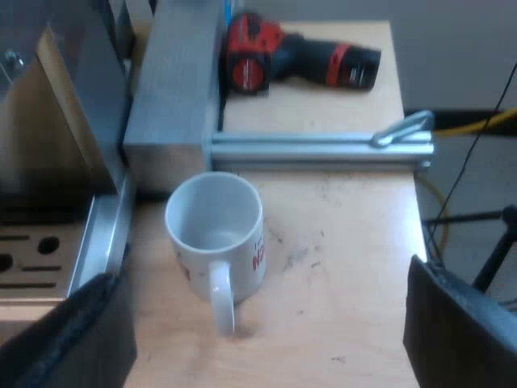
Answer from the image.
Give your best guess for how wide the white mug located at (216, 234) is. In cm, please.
Maybe 7.3cm.
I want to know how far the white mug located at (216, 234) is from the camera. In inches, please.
Estimated at 18.8in.
